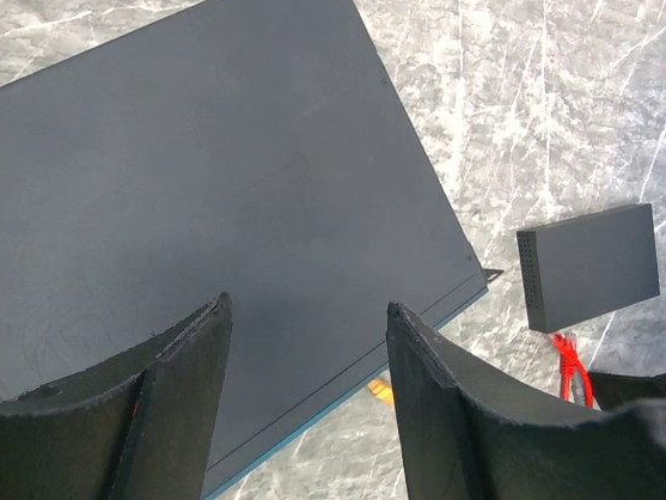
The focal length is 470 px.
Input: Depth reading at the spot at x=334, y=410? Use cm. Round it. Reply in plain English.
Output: Estimated at 39 cm.
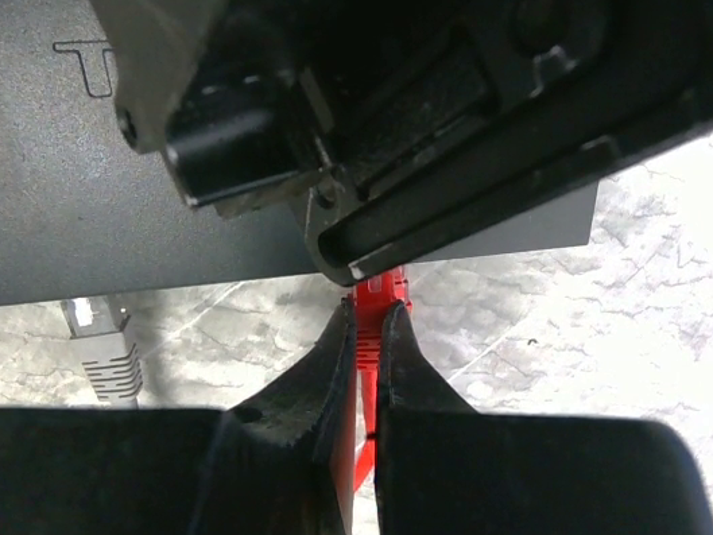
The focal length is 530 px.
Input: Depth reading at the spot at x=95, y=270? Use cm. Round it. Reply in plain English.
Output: Estimated at 14 cm.
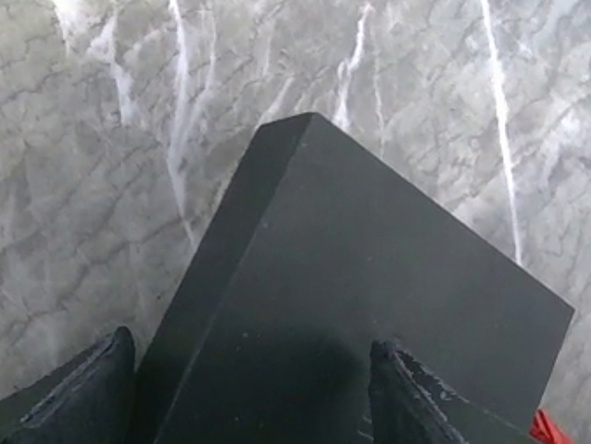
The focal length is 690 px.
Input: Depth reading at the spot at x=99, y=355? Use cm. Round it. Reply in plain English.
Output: Estimated at 13 cm.
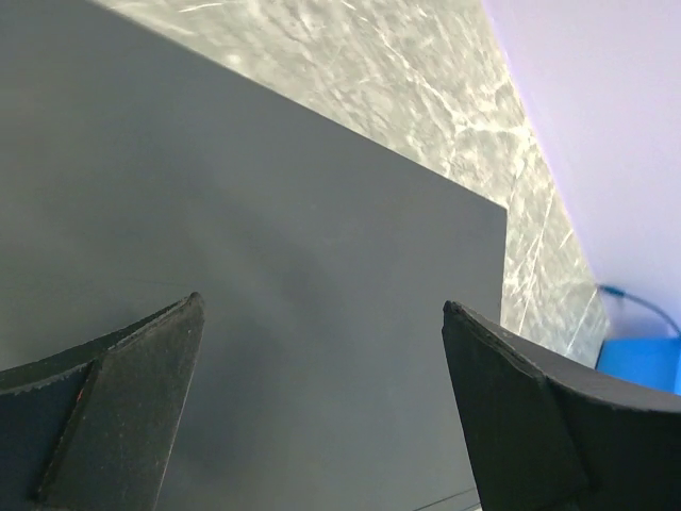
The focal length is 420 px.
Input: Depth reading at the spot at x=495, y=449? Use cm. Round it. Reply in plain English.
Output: Estimated at 10 cm.
